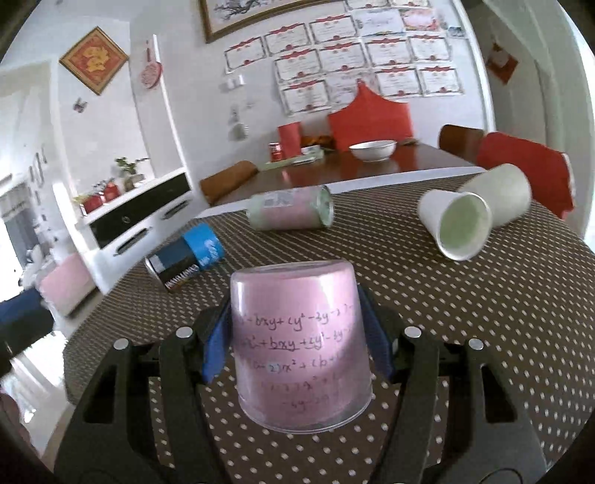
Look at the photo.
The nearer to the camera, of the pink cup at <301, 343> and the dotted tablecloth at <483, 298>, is the pink cup.
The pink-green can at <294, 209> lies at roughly 0.355 m from the camera.
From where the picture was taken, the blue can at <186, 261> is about 0.301 m away.
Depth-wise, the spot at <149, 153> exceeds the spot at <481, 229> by 1.341 m.
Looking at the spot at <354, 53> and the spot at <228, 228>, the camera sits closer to the spot at <228, 228>.
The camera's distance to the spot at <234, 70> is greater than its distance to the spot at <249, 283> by 1.092 m.
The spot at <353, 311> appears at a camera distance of 0.089 m.
